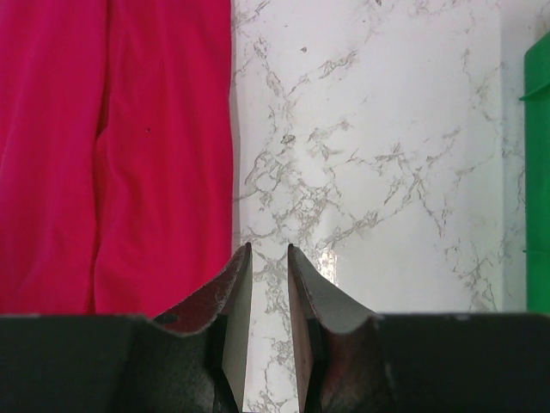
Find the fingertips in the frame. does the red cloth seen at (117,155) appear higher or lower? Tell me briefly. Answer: In the frame, the red cloth seen at (117,155) appears higher than the fingertips.
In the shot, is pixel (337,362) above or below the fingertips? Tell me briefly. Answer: Pixel (337,362) appears below the fingertips in the shot.
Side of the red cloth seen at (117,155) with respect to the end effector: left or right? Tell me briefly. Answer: The answer is left.
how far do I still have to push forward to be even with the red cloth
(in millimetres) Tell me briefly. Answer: 142 millimeters forward.
